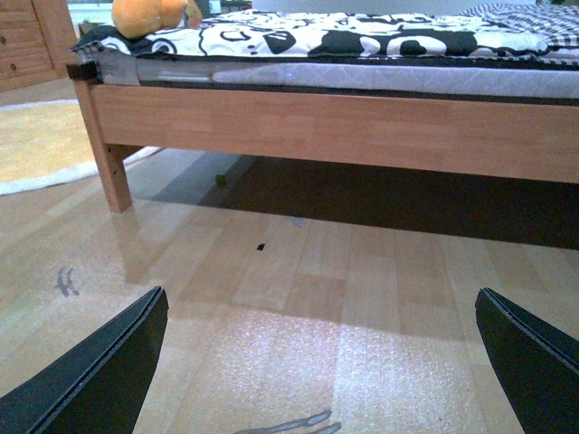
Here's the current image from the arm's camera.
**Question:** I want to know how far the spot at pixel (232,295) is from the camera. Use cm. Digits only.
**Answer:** 84.6

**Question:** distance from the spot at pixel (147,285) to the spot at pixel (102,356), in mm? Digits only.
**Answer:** 867

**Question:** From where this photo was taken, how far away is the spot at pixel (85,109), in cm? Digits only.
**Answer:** 100.5

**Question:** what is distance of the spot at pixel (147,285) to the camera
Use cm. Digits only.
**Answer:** 87.3

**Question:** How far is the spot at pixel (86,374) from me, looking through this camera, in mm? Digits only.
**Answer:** 68

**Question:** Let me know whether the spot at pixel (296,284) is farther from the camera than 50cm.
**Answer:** yes

